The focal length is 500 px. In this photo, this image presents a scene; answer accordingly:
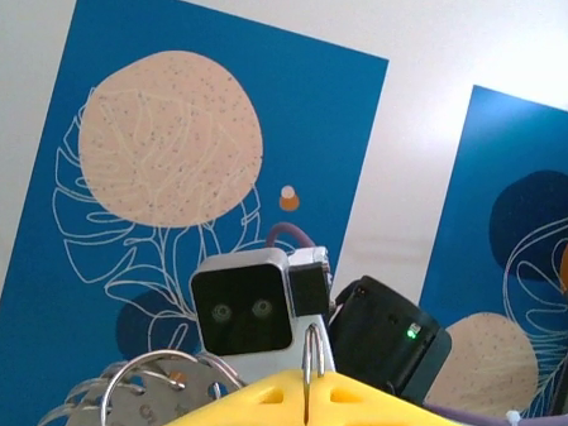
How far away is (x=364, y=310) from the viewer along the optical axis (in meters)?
0.291

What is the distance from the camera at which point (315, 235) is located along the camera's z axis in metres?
0.674

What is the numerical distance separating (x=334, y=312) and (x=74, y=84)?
20.32 inches

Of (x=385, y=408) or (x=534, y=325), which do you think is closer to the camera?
(x=385, y=408)

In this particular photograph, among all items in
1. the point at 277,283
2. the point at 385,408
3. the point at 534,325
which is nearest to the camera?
the point at 385,408

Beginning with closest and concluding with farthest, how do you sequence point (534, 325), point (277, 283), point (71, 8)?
point (277, 283) < point (71, 8) < point (534, 325)

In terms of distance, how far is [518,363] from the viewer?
0.694m

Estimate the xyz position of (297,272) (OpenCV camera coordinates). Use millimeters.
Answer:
(6, 26, 216)

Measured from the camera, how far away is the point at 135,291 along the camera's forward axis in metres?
0.664

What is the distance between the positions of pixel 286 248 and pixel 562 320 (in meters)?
0.410

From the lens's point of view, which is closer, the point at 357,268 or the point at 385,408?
the point at 385,408

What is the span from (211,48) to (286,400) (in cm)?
64.0

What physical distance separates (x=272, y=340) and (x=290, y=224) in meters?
0.457

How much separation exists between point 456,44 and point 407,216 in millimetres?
248

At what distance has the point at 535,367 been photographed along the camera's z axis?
69.6 cm

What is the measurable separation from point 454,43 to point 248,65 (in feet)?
0.939

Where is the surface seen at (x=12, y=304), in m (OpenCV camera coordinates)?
(-0.354, 0.119, 0.656)

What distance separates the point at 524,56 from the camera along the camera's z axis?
0.683 metres

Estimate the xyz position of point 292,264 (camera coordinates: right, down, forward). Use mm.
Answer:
(4, 23, 220)

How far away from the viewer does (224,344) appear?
220 mm

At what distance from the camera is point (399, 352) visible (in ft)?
0.919

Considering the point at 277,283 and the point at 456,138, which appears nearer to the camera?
the point at 277,283

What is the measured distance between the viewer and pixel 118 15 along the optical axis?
0.653 m
